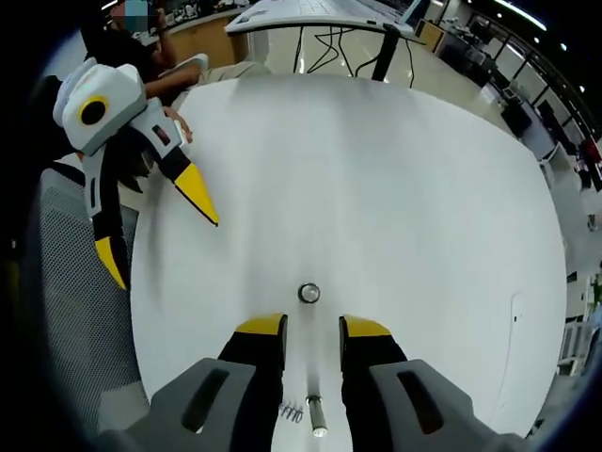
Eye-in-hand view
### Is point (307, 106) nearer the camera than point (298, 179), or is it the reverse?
point (298, 179)

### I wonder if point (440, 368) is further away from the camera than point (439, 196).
no

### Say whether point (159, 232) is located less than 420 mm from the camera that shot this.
yes

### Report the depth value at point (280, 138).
238 mm

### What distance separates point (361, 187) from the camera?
222 mm

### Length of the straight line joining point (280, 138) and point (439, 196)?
228 mm

